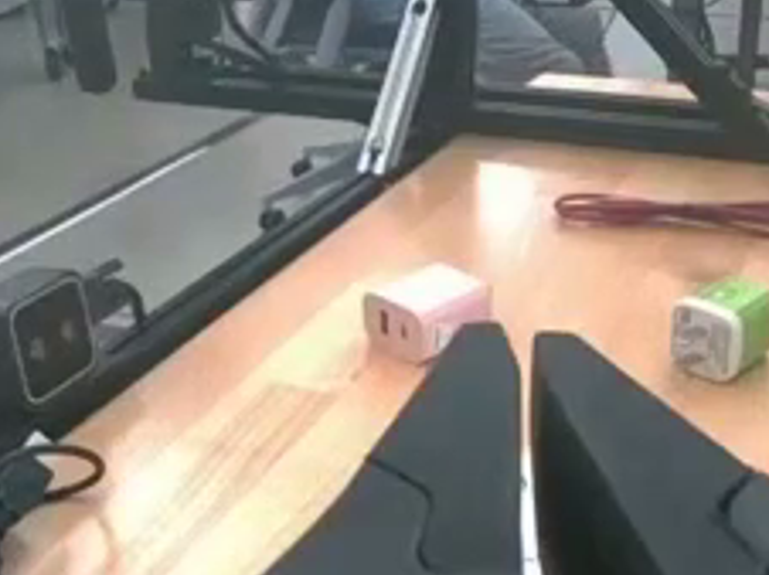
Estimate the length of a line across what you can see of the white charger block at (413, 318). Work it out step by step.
Physical size: about 5.9 cm
Edge pixels: (368, 337), (488, 289)
Size in pixels = sqrt((488 - 368)^2 + (337 - 289)^2) = 129 px
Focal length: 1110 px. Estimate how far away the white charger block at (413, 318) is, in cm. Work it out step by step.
Depth = focal length * physical size / size in pixels = 1110 * 5.9 / 129 = 50.8 cm
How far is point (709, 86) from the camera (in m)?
0.75
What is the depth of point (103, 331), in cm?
48.4
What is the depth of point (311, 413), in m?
0.46
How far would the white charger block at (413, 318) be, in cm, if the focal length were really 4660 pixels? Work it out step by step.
Depth = focal length * physical size / size in pixels = 4660 * 5.9 / 129 = 213.1 cm
